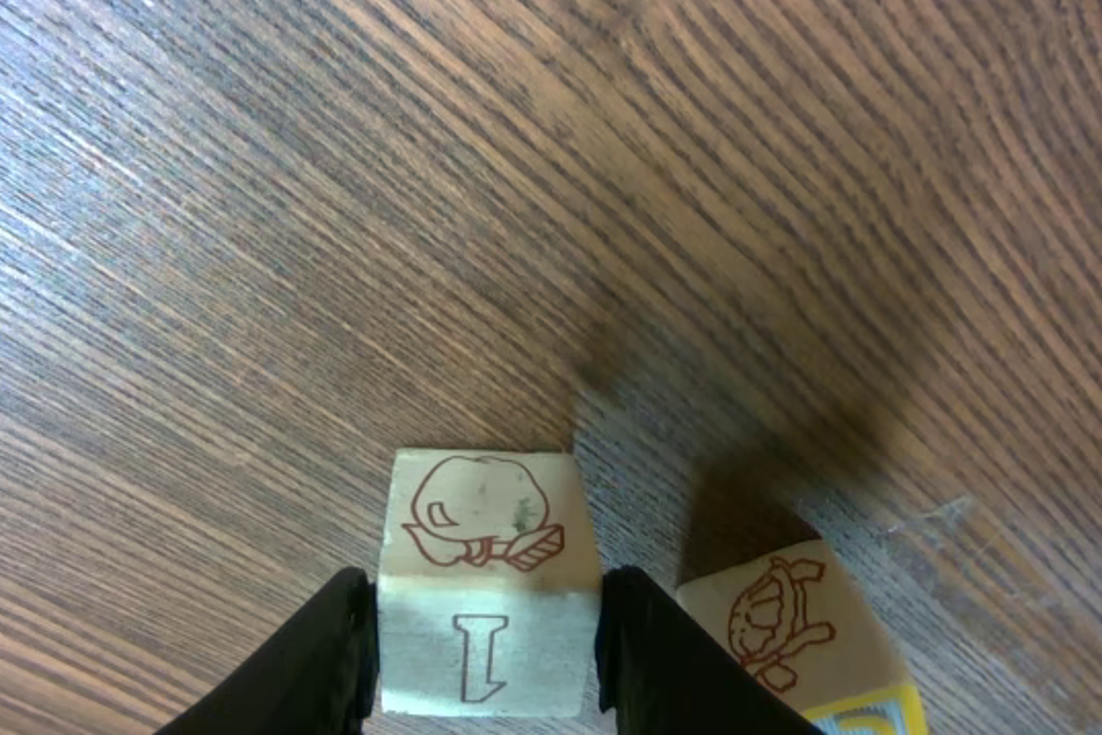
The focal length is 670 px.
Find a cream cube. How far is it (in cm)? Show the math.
Pixel: (487, 577)
Edges: (378, 583), (600, 583)
Size in pixels = 600 - 378 = 222 px
Real size: about 2.9 cm
Distance from the camera = focal length * real size / size in pixels = 670 * 2.9 / 222 = 8.8 cm
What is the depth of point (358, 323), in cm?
10.2
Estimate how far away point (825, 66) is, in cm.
8.6
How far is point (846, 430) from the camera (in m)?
0.112
